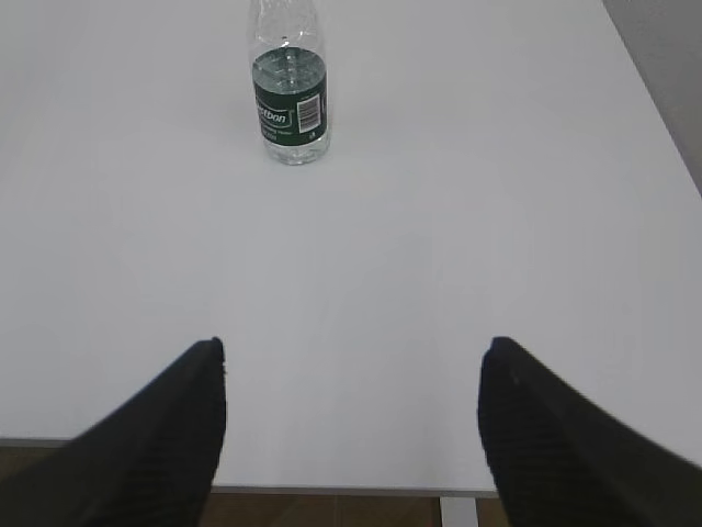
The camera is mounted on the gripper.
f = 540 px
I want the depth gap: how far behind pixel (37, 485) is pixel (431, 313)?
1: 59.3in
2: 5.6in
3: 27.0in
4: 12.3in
4
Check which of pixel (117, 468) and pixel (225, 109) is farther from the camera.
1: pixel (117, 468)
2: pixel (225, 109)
2
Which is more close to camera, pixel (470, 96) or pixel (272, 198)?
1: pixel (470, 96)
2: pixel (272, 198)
2
